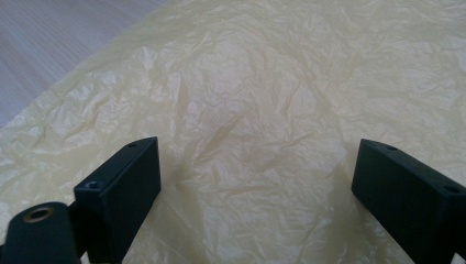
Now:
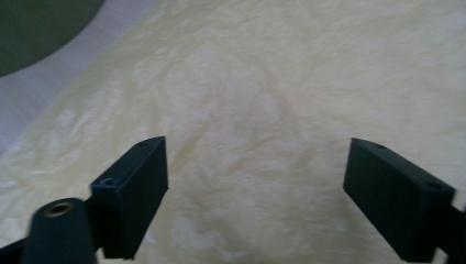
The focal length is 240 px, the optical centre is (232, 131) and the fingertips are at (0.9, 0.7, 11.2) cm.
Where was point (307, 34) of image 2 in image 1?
[345, 34]
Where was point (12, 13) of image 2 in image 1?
out of view
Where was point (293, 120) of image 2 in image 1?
[334, 119]
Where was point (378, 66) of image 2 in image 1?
[423, 71]
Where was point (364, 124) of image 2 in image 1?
[412, 129]
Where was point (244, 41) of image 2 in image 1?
[281, 33]
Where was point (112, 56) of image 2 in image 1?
[137, 35]
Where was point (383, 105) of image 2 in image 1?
[431, 110]
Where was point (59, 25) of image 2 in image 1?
out of view
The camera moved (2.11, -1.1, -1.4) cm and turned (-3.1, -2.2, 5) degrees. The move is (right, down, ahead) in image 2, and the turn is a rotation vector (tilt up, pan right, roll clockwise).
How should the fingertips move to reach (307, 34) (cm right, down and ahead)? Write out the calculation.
Match in image 1: (345, 34)
Lens distortion: small
With the camera's turn undone = (345, 34) rotated by (3.1, 2.2, -5) degrees = (350, 6)
Shift in x = 350 - 307 = 43 px
Pixels from centre = 350 - 232 = 118 px
Depth = (focal length * move right - pixels from centre * move ahead) / shift = (240 * 2.11 - 118 * (-1.4)) / 43 = (506.4 - (-165.2)) / 43 = 671.6 / 43 = 15.6 cm
Right of the camera = (x - centre x) * depth / focal length = (307 - 232) * 15.6 / 240 = 4.9 cm
Down from the camera = (y - centre y) * depth / focal length = (34 - 131) * 15.6 / 240 = -6.3 cm
From the fingertips = (right, down, depth) - fingertips = (4.9, -6.3, 15.6) - (0.9, 0.7, 11.2) = (4.0, -7.0, 4.4) cm
Between the fingers? no
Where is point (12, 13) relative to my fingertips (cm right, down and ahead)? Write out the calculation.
Match in image 1: out of view, so can't triangulate
Depth ~ 14.5 cm
Right of the camera = (x - centre x) * depth / focal length = (12 - 232) * 14.5 / 240 = -13.3 cm
Down from the camera = (y - centre y) * depth / focal length = (13 - 131) * 14.5 / 240 = -7.1 cm
From the fingertips = (right, down, depth) - fingertips = (-13.3, -7.1, 14.5) - (0.9, 0.7, 11.2) = (-14.2, -7.8, 3.3) cm
Between the fingers? no
